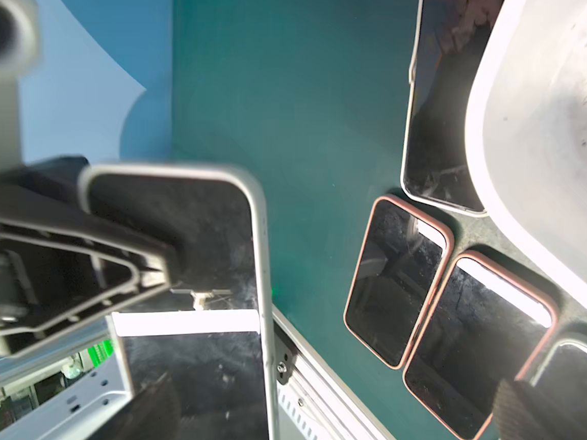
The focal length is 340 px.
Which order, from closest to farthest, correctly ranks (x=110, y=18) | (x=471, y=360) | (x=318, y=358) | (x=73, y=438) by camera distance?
(x=471, y=360)
(x=73, y=438)
(x=318, y=358)
(x=110, y=18)

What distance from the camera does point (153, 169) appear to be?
127mm

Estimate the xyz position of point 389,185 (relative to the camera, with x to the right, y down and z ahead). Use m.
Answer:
(0.083, -0.028, 0.285)

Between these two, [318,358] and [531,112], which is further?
[318,358]

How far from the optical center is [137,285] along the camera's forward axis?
0.438 feet

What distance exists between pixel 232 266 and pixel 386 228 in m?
0.190

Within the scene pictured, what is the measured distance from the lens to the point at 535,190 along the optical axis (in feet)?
0.534

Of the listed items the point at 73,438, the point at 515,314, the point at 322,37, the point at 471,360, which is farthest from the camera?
the point at 73,438

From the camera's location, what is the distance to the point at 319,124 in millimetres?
329

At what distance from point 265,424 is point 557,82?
220 mm

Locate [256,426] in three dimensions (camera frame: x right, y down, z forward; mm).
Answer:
(-15, 85, 155)

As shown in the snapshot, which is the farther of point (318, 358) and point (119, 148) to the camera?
point (119, 148)

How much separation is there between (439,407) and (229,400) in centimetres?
21.8

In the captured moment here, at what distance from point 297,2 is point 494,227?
0.254 m

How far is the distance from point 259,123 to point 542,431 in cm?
37.2

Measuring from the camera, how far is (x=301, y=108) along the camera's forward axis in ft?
1.124

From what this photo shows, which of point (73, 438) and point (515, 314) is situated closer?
point (515, 314)

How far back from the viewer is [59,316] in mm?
135

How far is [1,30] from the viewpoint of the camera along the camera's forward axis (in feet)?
0.429

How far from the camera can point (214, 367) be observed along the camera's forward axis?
14.9cm

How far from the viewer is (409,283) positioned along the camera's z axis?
28.3cm

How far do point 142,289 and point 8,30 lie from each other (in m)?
0.098

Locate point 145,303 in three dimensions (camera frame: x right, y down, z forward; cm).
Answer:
(-5.8, 3.1, 14.5)
